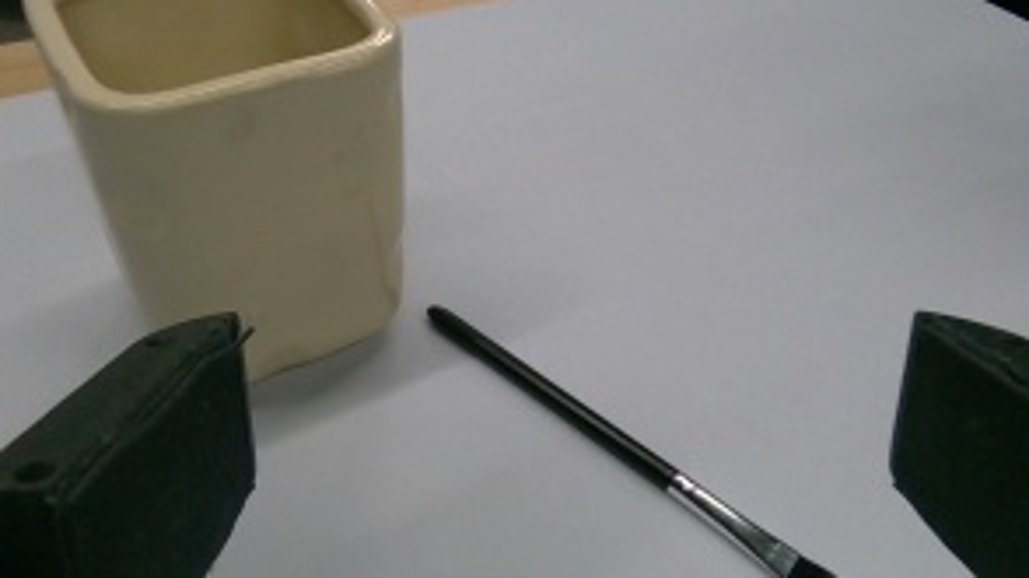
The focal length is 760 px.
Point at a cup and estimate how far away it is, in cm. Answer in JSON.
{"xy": [222, 50], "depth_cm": 24.0}
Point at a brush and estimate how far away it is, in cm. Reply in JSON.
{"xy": [796, 569], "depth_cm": 21.3}
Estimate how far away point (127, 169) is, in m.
0.173
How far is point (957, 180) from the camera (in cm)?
36.1
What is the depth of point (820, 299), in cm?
29.6
